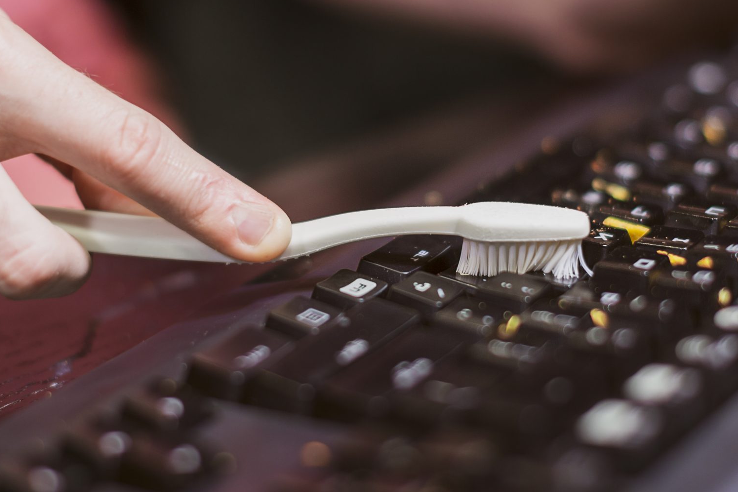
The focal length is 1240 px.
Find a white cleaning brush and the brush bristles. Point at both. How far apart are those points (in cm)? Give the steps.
White cleaning brush: pixel (469, 221), depth ≈ 28.3 cm
Brush bristles: pixel (520, 257), depth ≈ 28.3 cm
Difference in the image plane ≈ 1.4 cm
Depth difference = 28.3 - 28.3 = 0.0 cm
Straight-line distance = √(difference in the image plane² + depth difference²) = √(1.4² + 0.0²) = 1.4 cm
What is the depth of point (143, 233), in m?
0.293
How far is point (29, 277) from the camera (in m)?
0.271
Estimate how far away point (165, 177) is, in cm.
27.9
